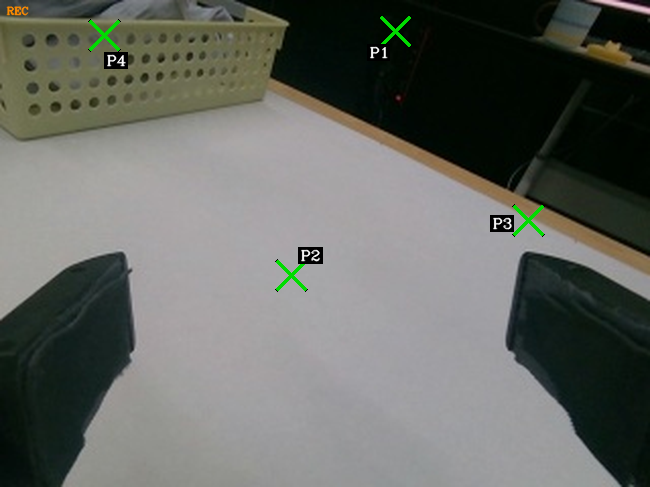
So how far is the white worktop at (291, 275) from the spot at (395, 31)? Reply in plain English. My estimate is 1633 mm.
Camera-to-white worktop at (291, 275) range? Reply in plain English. Roughly 257 mm from the viewpoint.
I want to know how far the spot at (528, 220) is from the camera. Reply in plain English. Its depth is about 409 mm.
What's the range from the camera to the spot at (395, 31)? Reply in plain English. The depth is 1653 mm.
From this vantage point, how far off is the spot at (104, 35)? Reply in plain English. Looks like 299 mm.
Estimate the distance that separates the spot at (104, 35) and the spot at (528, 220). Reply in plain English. approx 376 mm
